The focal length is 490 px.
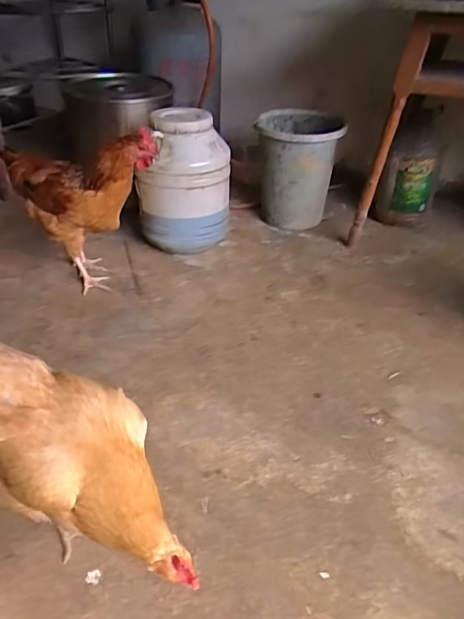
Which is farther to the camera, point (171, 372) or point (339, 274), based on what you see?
point (339, 274)

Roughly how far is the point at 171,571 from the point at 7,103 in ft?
7.601

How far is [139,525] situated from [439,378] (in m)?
0.704

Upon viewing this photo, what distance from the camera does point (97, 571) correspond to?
67.7 centimetres

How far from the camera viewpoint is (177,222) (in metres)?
1.298

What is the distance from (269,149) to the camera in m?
1.384

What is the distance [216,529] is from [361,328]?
57.6cm

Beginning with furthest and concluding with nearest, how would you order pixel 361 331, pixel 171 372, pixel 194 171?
pixel 194 171 → pixel 361 331 → pixel 171 372

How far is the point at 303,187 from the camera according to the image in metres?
1.433

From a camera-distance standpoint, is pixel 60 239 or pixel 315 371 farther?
pixel 60 239

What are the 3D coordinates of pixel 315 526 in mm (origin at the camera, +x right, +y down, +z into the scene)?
(125, 325, 740)

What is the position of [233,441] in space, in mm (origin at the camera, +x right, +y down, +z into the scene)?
(2, 231, 863)

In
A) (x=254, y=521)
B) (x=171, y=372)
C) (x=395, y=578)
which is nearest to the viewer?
(x=395, y=578)

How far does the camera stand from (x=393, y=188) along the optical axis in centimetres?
150.1

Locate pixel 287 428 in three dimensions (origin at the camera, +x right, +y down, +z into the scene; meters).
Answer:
(0.100, 0.215, 0.888)

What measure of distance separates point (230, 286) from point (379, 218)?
1.967 ft

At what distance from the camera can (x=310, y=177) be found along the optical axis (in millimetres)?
1416

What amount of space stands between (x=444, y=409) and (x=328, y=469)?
270 millimetres

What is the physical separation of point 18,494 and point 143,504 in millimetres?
134

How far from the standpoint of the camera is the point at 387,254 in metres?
1.400

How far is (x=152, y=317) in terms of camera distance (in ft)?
3.813

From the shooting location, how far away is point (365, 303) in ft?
3.941

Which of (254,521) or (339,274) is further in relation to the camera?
(339,274)
